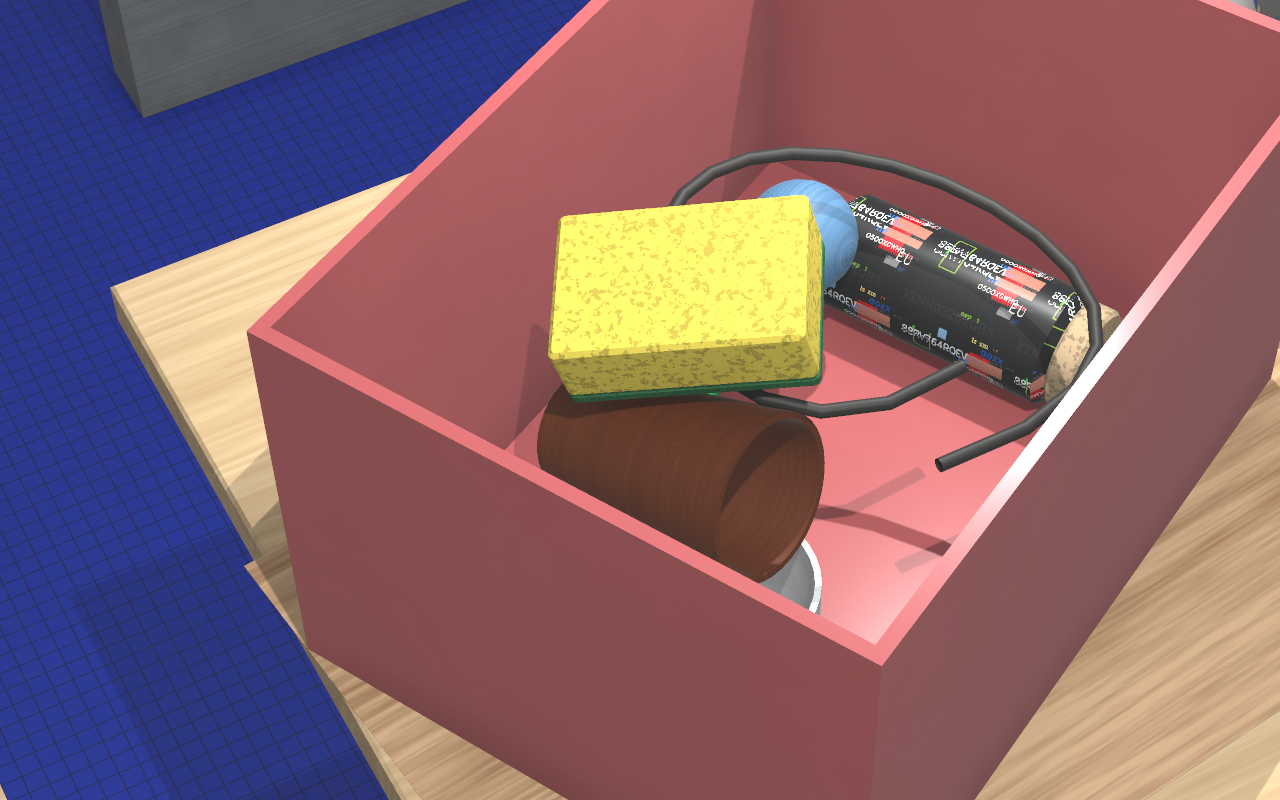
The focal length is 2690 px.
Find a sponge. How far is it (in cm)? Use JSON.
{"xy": [688, 300], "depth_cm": 111.5}
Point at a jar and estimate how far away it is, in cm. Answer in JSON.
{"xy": [964, 302], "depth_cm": 131.6}
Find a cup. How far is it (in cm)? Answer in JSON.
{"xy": [691, 470], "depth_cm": 112.4}
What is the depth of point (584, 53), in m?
1.222
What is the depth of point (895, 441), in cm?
132.8
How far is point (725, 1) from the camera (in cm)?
132.5
